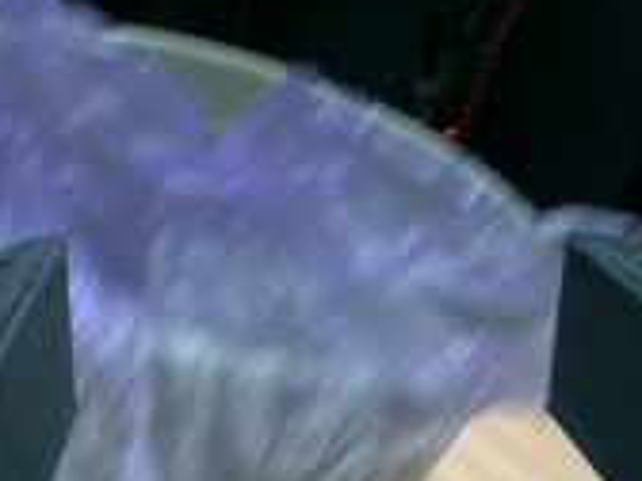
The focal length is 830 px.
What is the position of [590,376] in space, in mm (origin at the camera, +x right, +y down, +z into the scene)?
(30, 15, 98)

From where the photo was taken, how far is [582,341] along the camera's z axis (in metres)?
0.10

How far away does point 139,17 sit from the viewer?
162.3 cm

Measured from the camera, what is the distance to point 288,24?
1759 millimetres

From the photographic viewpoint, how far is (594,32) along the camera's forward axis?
1.84 m

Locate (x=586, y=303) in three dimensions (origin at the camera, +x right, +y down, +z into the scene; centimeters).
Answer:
(3.0, 0.7, 9.9)

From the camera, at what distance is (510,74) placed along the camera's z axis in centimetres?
209.4

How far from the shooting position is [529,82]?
2032 mm

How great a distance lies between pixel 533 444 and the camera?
537 mm

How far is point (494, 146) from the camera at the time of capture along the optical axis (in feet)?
7.03

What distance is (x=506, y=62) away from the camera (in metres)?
2.10
